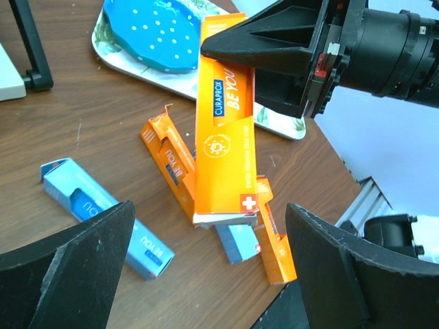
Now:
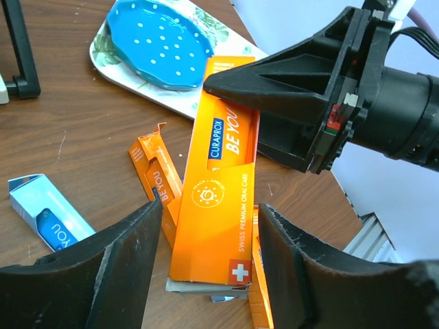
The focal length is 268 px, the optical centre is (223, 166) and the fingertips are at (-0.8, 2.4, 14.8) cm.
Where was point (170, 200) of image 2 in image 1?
[184, 175]
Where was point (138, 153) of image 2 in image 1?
[150, 135]
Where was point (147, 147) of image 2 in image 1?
[157, 128]
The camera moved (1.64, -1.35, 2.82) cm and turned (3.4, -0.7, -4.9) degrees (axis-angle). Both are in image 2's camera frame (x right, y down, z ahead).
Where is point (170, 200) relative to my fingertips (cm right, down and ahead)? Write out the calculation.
Same point in image 1: (184, 175)
Lens distortion: small
Without the rotation = (184, 175) rotated by (-3.4, 0.7, 4.9) degrees = (186, 188)
Parallax in x = 186 - 170 = 16 px
Pixels from centre = 186 - 223 = -37 px
Depth = (focal length * move right - pixels from centre * move ahead) / parallax = (268 * 1.64 - (-37) * 2.82) / 16 = (439.52 - (-104.34)) / 16 = 543.86 / 16 = 34.0 cm
Right of the camera = (x - centre x) * depth / focal length = (170 - 223) * 34.0 / 268 = -6.7 cm
Down from the camera = (y - centre y) * depth / focal length = (200 - 166) * 34.0 / 268 = 4.3 cm
Offset = (right, down, depth) - fingertips = (-6.7, 4.3, 34.0) - (-0.8, 2.4, 14.8) = (-5.9, 1.9, 19.2) cm
Between the fingers? no
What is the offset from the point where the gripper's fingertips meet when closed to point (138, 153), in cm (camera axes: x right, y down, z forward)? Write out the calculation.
Same point in image 1: (150, 135)
Lens distortion: small
Without the rotation = (150, 135) rotated by (-3.4, 0.7, 4.9) degrees = (156, 145)
Parallax in x = 156 - 138 = 18 px
Pixels from centre = 156 - 223 = -67 px
Depth = (focal length * move right - pixels from centre * move ahead) / parallax = (268 * 1.64 - (-67) * 2.82) / 18 = (439.52 - (-188.94)) / 18 = 628.46 / 18 = 34.9 cm
Right of the camera = (x - centre x) * depth / focal length = (138 - 223) * 34.9 / 268 = -11.1 cm
Down from the camera = (y - centre y) * depth / focal length = (153 - 166) * 34.9 / 268 = -1.7 cm
Offset = (right, down, depth) - fingertips = (-11.1, -1.7, 34.9) - (-0.8, 2.4, 14.8) = (-10.3, -4.1, 20.1) cm
Between the fingers? no
